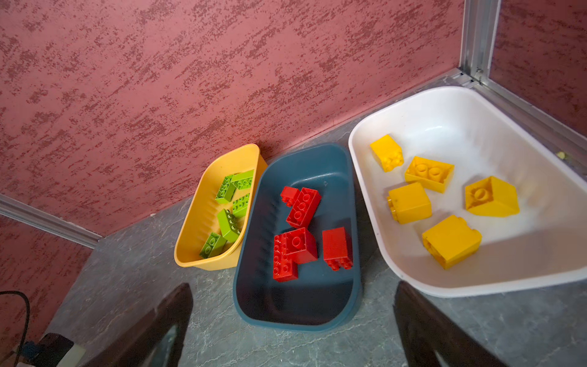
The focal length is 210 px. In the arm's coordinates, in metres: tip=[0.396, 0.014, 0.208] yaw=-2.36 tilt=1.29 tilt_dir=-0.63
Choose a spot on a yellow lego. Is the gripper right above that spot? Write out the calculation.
Yellow lego: at (490, 196)
Spot straight below the gripper: (377, 351)
Error right in the picture: about 0.159 m
Error up in the picture: about 0.110 m
Picture right, in the arm's axes = (cos(yaw), sin(yaw)) = (cos(-2.36), sin(-2.36)) = (-0.710, -0.704)
Picture up, in the arm's axes = (-sin(yaw), cos(yaw)) = (0.704, -0.710)
Move = error right * picture right + error up * picture up = 0.159 * (-0.710, -0.704) + 0.110 * (0.704, -0.710) = (-0.035, -0.190) m
Goal = tip + move = (0.396, 0.014) + (-0.035, -0.190) = (0.361, -0.176) m
Distance to move = sqrt((-0.035)^2 + (-0.190)^2) = 0.193 m
Lined up (within 0.02 m)? 0.193 >= 0.02, so no
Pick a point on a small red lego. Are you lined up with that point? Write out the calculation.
Small red lego: at (337, 247)
Spot straight below the gripper: (377, 351)
Error right in the picture: about -0.014 m
Error up in the picture: about 0.095 m
Picture right, in the arm's axes = (cos(yaw), sin(yaw)) = (cos(-2.36), sin(-2.36)) = (-0.710, -0.704)
Picture up, in the arm's axes = (-sin(yaw), cos(yaw)) = (0.704, -0.710)
Move = error right * picture right + error up * picture up = -0.014 * (-0.710, -0.704) + 0.095 * (0.704, -0.710) = (0.077, -0.058) m
Goal = tip + move = (0.396, 0.014) + (0.077, -0.058) = (0.473, -0.044) m
Distance to move = sqrt(0.077^2 + (-0.058)^2) = 0.096 m
Lined up (within 0.02 m)? 0.096 >= 0.02, so no
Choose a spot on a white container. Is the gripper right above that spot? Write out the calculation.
White container: at (445, 125)
Spot straight below the gripper: (377, 351)
Error right in the picture: about 0.179 m
Error up in the picture: about 0.242 m
Picture right, in the arm's axes = (cos(yaw), sin(yaw)) = (cos(-2.36), sin(-2.36)) = (-0.710, -0.704)
Picture up, in the arm's axes = (-sin(yaw), cos(yaw)) = (0.704, -0.710)
Move = error right * picture right + error up * picture up = 0.179 * (-0.710, -0.704) + 0.242 * (0.704, -0.710) = (0.043, -0.298) m
Goal = tip + move = (0.396, 0.014) + (0.043, -0.298) = (0.439, -0.284) m
Distance to move = sqrt(0.043^2 + (-0.298)^2) = 0.301 m
Lined up (within 0.02 m)? 0.301 >= 0.02, so no
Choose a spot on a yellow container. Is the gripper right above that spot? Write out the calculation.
Yellow container: at (243, 159)
Spot straight below the gripper: (377, 351)
Error right in the picture: about -0.196 m
Error up in the picture: about 0.345 m
Picture right, in the arm's axes = (cos(yaw), sin(yaw)) = (cos(-2.36), sin(-2.36)) = (-0.710, -0.704)
Picture up, in the arm's axes = (-sin(yaw), cos(yaw)) = (0.704, -0.710)
Move = error right * picture right + error up * picture up = -0.196 * (-0.710, -0.704) + 0.345 * (0.704, -0.710) = (0.382, -0.107) m
Goal = tip + move = (0.396, 0.014) + (0.382, -0.107) = (0.778, -0.093) m
Distance to move = sqrt(0.382^2 + (-0.107)^2) = 0.397 m
Lined up (within 0.02 m)? 0.397 >= 0.02, so no
